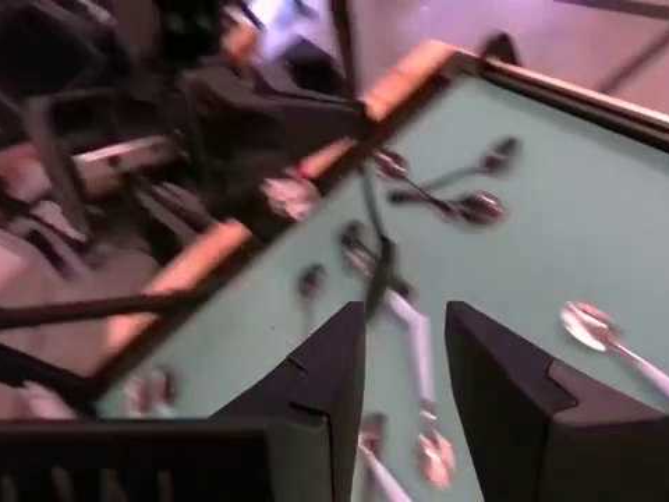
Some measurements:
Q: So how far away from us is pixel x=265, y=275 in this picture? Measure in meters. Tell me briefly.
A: The distance between the lens and pixel x=265, y=275 is 0.665m.
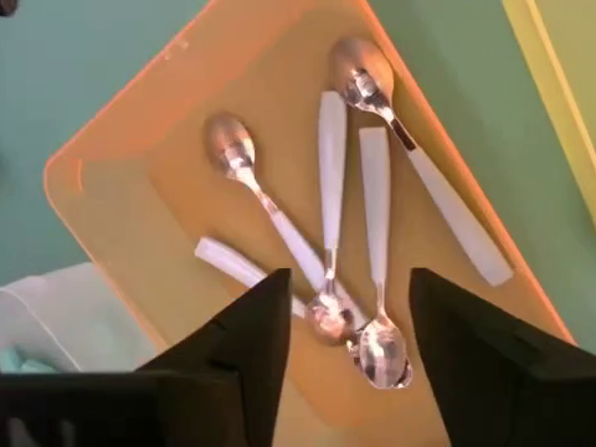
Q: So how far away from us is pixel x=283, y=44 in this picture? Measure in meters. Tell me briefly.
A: The distance between the lens and pixel x=283, y=44 is 0.221m.
